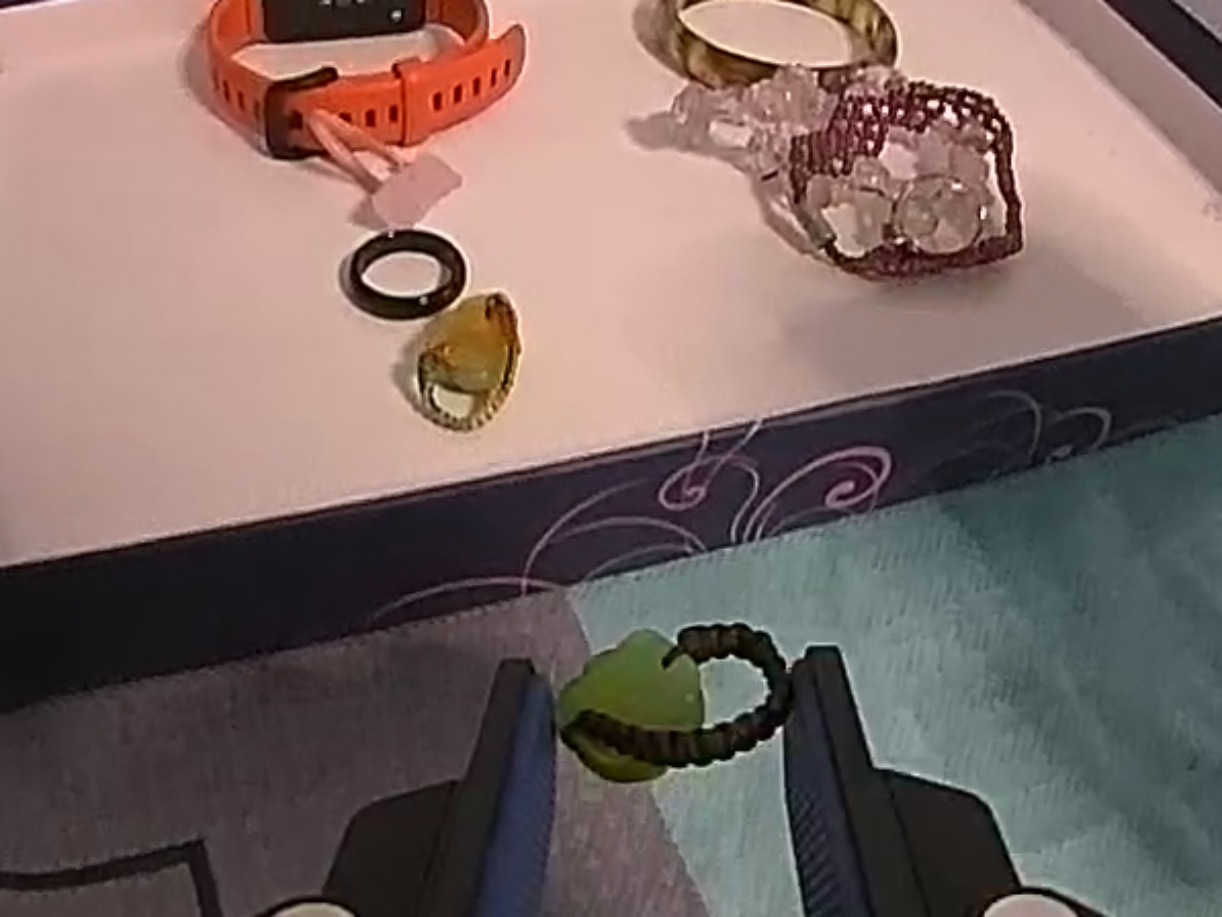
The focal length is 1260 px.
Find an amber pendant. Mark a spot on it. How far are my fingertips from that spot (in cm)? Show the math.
Where the fingertips would meet: pixel (658, 700), depth ≈ 13.1 cm
Amber pendant: pixel (465, 363), depth ≈ 21.1 cm
Ahead = object depth − fingertip depth = 21.1 − 13.1 = 8.0 cm
Right of the fingertips ≈ -3.3 cm
Down from the fingertips ≈ -3.6 cm
Distance = √(ahead² + right² + down²) = √(8.0² + (-3.3)² + (-3.6)²) = 9.4 cm
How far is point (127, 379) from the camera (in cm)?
21.1
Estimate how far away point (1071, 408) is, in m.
0.210
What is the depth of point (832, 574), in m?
0.202
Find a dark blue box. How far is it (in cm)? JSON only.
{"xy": [443, 557], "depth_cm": 17.5}
